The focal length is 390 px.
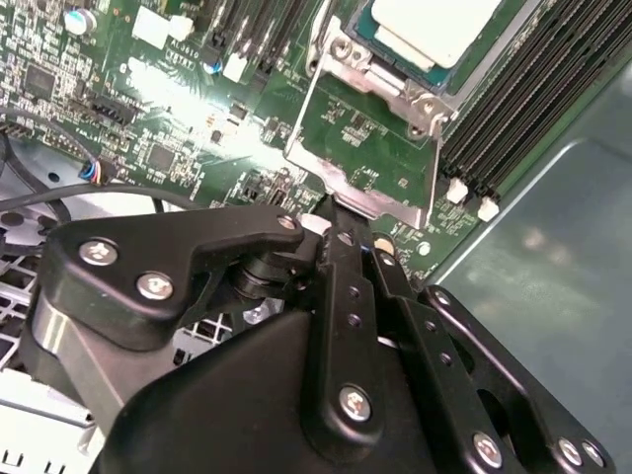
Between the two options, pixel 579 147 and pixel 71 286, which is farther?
pixel 579 147

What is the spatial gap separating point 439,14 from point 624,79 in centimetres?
9.2

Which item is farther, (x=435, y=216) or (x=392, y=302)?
(x=435, y=216)

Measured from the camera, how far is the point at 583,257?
15.5 centimetres

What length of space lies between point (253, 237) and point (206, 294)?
0.059 feet

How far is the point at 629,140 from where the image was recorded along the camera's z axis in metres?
0.158

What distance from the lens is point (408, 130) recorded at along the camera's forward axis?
18.5 cm

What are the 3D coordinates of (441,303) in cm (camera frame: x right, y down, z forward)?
(3.7, 2.0, 11.4)

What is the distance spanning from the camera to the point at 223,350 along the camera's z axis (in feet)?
0.227

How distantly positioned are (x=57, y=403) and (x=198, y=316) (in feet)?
0.401

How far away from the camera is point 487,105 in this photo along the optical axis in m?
0.177

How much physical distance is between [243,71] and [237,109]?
0.085 feet

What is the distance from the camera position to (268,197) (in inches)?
7.96

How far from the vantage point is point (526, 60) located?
168 mm

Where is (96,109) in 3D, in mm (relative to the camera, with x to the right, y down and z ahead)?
(-95, -55, 169)

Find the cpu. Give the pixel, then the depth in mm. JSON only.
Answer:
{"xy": [434, 24], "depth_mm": 154}

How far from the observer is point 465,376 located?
81 millimetres

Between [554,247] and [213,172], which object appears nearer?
[554,247]
